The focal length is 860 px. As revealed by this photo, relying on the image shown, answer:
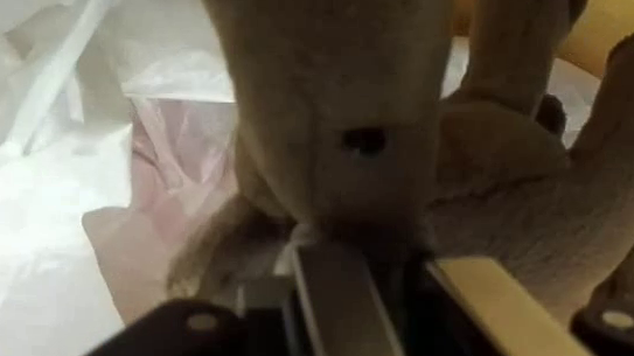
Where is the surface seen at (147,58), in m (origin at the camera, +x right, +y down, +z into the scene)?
(-0.060, -0.042, 0.297)

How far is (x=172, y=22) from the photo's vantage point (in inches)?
11.46

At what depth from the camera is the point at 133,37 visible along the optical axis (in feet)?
0.962

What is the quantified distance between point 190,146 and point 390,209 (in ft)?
0.617

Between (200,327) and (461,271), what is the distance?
4.3cm

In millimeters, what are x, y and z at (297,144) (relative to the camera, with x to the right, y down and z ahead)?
(-3, -6, 141)

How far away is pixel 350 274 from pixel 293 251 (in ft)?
0.058

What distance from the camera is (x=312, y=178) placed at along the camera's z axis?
0.142m

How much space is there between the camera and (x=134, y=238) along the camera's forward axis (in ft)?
1.145

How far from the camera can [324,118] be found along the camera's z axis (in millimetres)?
139

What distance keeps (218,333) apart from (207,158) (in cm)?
21.1

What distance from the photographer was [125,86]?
0.307m

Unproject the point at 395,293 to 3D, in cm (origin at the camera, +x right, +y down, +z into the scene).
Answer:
(1.3, 2.0, 15.3)

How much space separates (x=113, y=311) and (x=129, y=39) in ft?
0.421

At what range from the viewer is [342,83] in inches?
5.41

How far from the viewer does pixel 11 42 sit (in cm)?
27.7

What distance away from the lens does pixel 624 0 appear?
1.168ft

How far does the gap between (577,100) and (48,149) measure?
0.214 m
